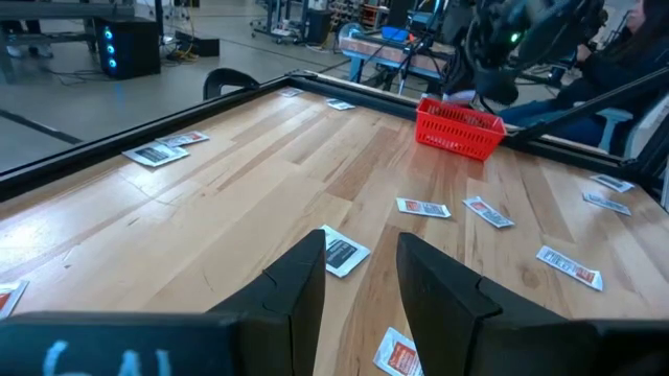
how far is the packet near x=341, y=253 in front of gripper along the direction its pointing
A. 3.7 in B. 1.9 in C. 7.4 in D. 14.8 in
C.
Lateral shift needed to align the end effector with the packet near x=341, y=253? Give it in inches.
left: 0.3 in
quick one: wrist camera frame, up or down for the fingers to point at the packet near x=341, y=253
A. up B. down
B.
